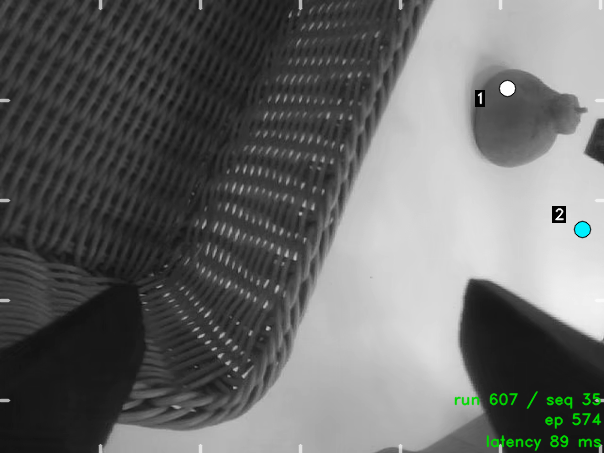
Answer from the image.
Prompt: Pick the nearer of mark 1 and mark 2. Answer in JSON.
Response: {"answer": "mark 1"}

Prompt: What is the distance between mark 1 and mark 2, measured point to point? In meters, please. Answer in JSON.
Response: {"answer_m": 0.250}

